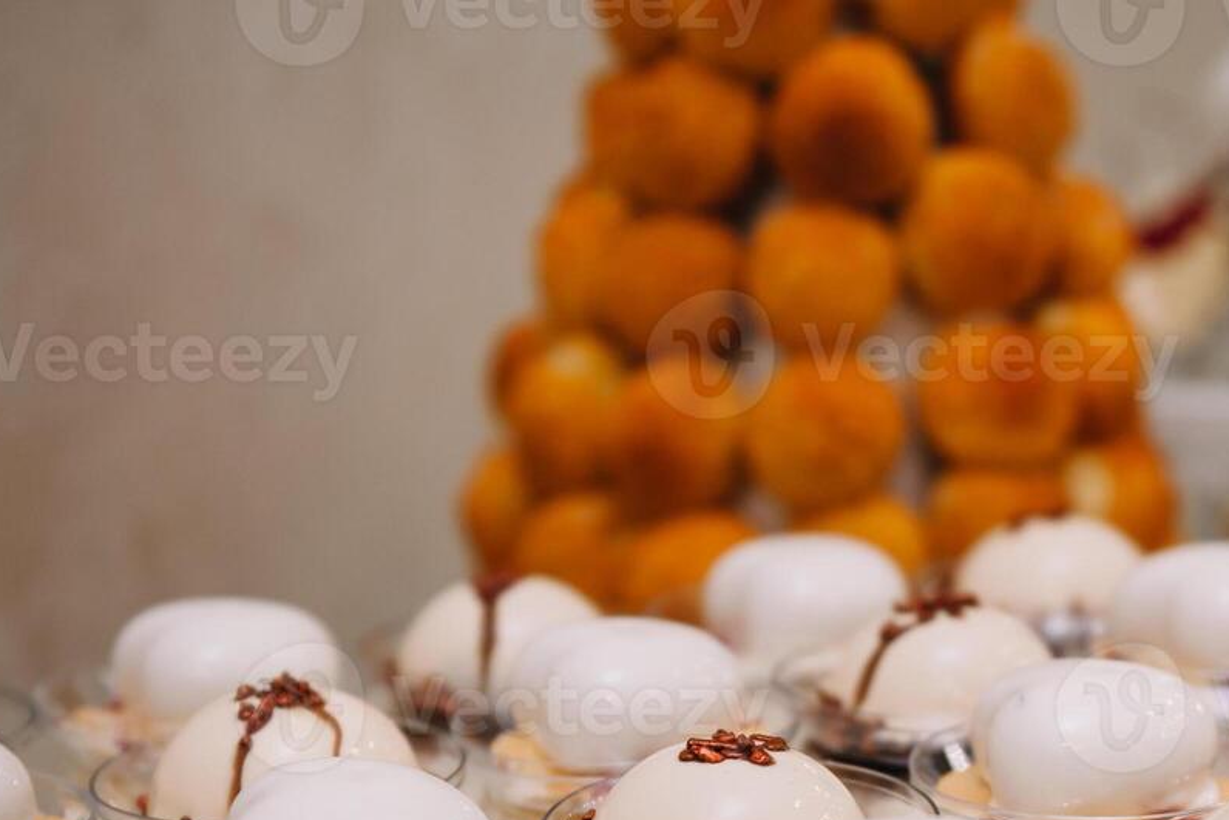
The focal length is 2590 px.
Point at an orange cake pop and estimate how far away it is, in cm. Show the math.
Location: (672, 133)
Opposite edges: (584, 121), (754, 147)
Size in the image = sqrt((754 - 584)^2 + (147 - 121)^2) = 172 px
Real size: about 4.3 cm
Depth = focal length * real size / size in the image = 2590 * 4.3 / 172 = 64.8 cm
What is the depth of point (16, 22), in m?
0.807
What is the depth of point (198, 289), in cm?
89.8
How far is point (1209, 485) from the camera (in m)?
0.840
